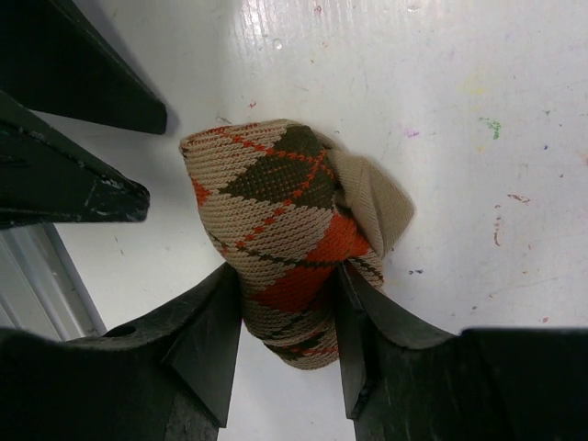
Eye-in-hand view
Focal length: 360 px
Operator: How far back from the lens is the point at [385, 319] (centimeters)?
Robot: 8.3 cm.
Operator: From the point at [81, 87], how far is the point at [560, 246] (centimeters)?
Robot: 19.9 cm.
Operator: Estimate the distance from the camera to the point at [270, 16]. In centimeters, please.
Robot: 13.4 cm.
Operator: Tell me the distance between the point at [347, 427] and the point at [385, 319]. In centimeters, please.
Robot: 3.4 cm.
